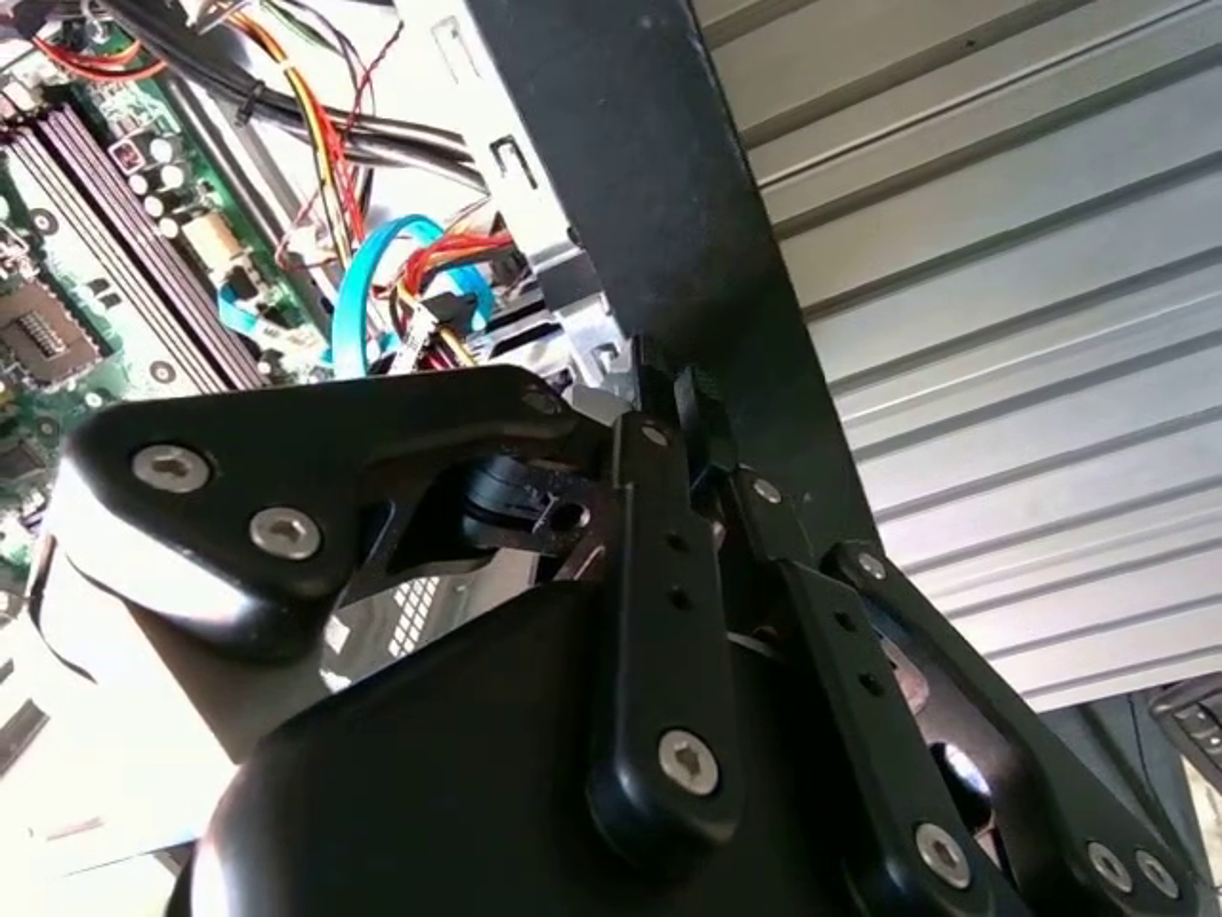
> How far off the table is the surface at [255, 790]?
around 29cm
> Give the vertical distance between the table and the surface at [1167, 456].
around 0cm
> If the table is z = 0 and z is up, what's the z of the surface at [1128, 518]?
around 0cm
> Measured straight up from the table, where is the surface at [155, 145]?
around 3cm
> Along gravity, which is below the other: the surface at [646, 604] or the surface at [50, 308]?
the surface at [50, 308]
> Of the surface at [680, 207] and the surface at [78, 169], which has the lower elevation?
the surface at [78, 169]
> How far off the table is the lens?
around 33cm
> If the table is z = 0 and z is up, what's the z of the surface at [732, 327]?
around 18cm
